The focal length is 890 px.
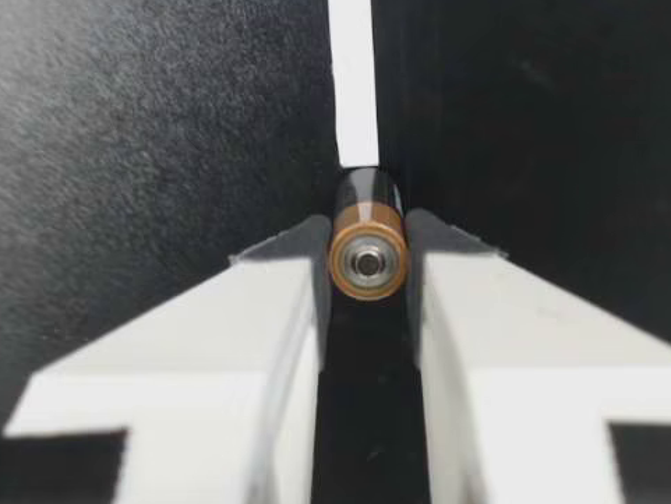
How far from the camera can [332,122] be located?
0.645ft

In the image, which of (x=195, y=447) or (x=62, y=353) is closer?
(x=195, y=447)

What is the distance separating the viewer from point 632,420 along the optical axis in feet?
0.204

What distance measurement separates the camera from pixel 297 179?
0.201 m

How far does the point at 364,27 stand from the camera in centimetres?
19.0

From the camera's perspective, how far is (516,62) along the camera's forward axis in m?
0.191

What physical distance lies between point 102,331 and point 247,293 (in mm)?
133

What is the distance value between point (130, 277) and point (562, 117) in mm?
105

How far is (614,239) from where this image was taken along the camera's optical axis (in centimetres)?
20.1

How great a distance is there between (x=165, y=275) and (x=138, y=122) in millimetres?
36

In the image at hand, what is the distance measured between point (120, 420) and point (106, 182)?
146 mm

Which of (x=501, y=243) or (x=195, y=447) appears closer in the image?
(x=195, y=447)

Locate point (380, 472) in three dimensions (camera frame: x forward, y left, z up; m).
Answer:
(0.220, -0.011, -0.055)

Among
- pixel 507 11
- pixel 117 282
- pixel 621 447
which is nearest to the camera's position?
pixel 621 447

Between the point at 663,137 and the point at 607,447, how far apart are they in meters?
0.149

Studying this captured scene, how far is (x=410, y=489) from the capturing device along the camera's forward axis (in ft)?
0.726

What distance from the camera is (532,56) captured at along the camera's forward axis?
0.191 metres

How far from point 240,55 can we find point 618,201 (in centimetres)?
9.0

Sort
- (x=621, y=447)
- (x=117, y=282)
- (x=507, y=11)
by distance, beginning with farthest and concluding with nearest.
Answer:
(x=117, y=282) → (x=507, y=11) → (x=621, y=447)

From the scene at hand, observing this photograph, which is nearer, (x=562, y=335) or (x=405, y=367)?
(x=562, y=335)

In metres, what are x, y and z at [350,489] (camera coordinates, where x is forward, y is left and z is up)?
(0.222, -0.004, -0.059)

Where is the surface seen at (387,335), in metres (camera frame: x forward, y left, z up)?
(0.210, -0.012, -0.020)

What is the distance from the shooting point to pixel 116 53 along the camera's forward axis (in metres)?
0.194
